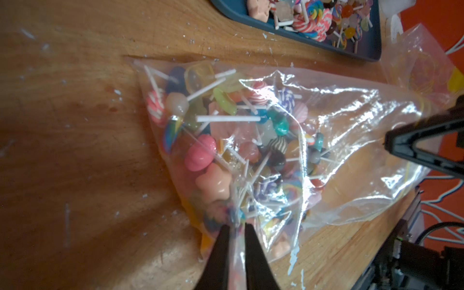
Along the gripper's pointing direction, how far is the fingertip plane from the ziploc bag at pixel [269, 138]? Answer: 47 mm more.
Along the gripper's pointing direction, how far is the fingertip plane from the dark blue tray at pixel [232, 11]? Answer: 99 mm more.
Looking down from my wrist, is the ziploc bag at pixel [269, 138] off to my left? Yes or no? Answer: No
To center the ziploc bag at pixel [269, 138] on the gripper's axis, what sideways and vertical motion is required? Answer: It's 26 mm right and 34 mm up in the gripper's frame.
